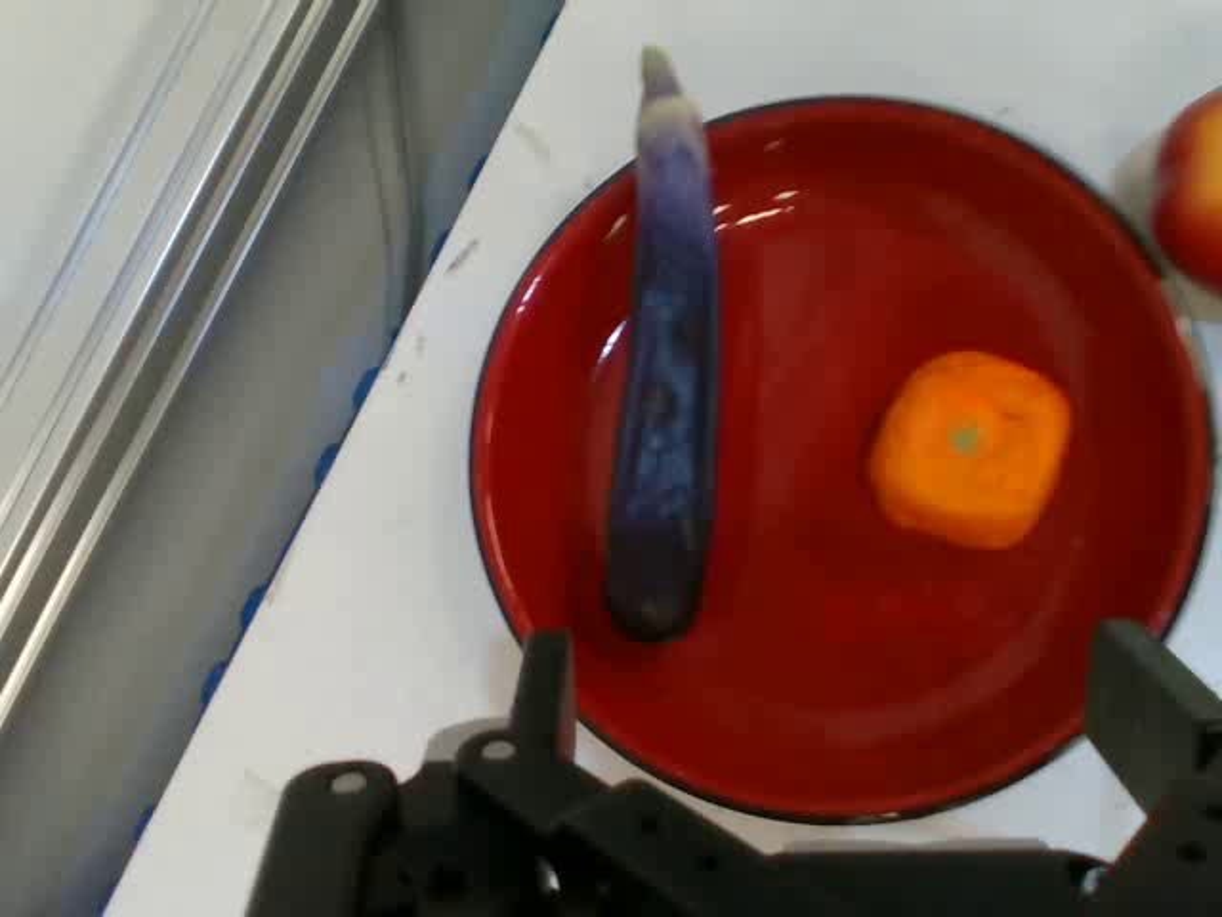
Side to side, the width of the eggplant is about 3.1 cm.
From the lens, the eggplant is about 38.3 cm away.
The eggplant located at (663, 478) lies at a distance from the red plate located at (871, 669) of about 9.8 cm.
